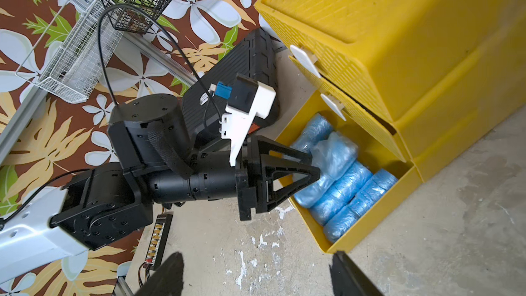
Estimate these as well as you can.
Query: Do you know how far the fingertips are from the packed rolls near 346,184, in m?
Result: 0.224 m
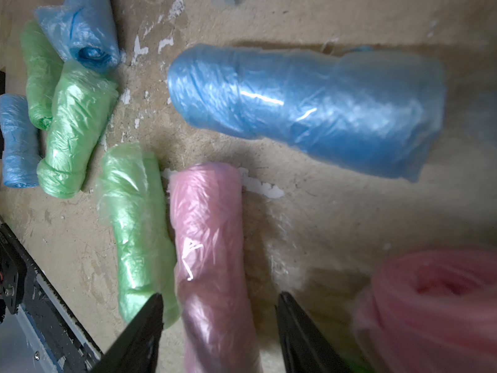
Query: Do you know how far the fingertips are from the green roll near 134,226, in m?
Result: 0.067 m
